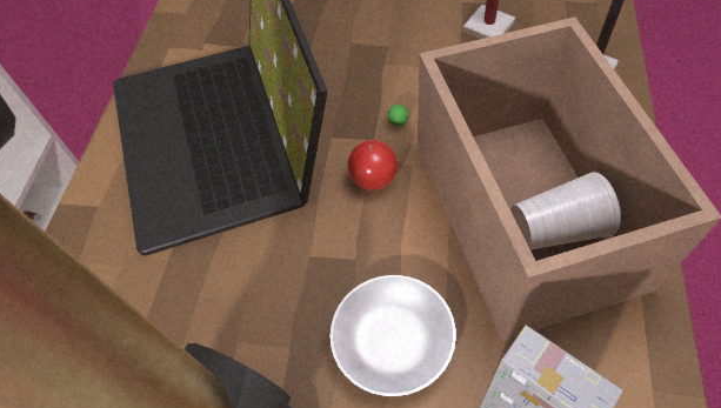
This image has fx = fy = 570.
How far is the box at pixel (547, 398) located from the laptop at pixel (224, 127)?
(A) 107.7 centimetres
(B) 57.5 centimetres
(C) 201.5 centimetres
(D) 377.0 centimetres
B
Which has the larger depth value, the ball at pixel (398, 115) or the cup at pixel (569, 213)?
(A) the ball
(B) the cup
A
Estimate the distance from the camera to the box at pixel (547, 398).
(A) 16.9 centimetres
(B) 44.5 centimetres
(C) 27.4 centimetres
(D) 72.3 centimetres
B
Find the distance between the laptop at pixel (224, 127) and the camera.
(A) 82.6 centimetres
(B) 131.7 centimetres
A
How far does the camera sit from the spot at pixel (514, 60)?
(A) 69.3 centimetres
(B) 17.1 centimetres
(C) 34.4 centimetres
A
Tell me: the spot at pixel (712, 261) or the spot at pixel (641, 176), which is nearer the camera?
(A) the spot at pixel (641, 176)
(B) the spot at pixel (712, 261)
A
